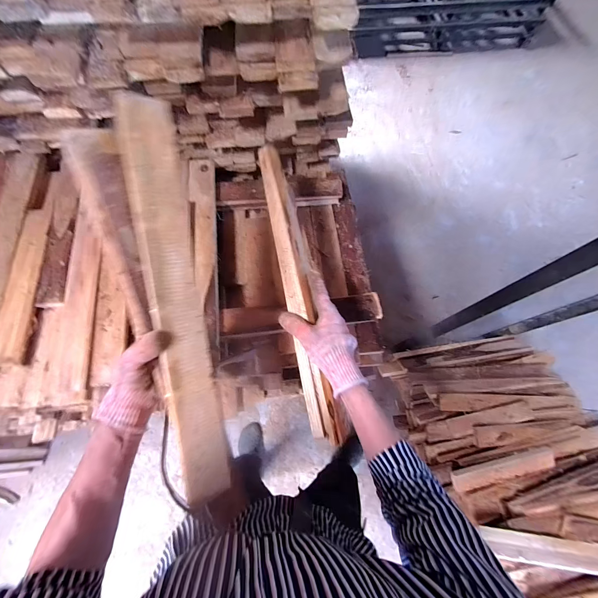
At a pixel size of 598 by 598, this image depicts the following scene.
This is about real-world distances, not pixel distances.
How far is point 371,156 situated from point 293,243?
5.605 feet

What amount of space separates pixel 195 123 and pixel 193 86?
0.068 m

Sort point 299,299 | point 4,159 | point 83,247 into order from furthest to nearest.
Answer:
point 4,159 → point 83,247 → point 299,299

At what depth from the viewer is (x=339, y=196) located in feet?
2.162

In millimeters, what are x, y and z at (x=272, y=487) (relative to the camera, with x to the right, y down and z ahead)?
(-110, 787, 1154)

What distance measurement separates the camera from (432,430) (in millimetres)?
878

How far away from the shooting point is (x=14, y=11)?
1.268 feet

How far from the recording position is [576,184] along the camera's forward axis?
189.0cm

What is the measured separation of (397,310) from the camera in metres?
1.412

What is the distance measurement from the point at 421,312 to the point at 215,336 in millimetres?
1179

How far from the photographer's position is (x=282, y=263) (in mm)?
456

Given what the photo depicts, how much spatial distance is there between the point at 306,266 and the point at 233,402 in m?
0.364

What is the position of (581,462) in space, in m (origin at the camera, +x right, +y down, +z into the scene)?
(0.807, 0.466, 0.790)

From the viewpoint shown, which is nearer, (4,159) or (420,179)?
(4,159)

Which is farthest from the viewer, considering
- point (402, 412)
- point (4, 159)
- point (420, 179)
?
point (420, 179)

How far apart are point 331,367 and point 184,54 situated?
0.544 metres

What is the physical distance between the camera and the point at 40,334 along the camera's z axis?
1.594 ft

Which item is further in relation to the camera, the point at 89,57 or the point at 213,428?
the point at 89,57

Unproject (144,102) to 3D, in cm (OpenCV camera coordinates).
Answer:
(-17.8, -22.7, 31.9)

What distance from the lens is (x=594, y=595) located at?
604mm

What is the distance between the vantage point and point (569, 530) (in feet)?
2.222

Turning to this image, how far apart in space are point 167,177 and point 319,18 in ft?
1.090
